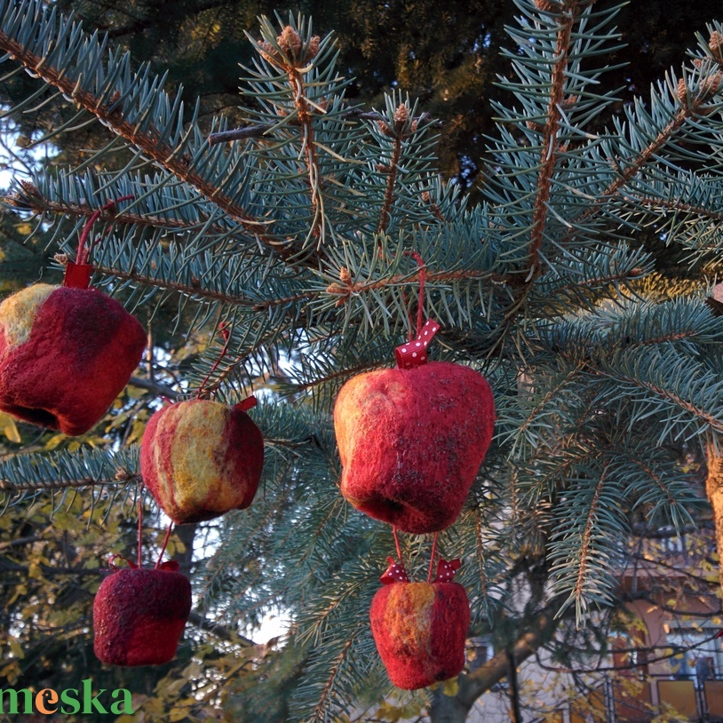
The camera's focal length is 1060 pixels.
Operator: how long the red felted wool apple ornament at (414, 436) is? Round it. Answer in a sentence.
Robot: It comes to about 0.12m.
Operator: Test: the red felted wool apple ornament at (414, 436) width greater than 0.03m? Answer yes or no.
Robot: yes
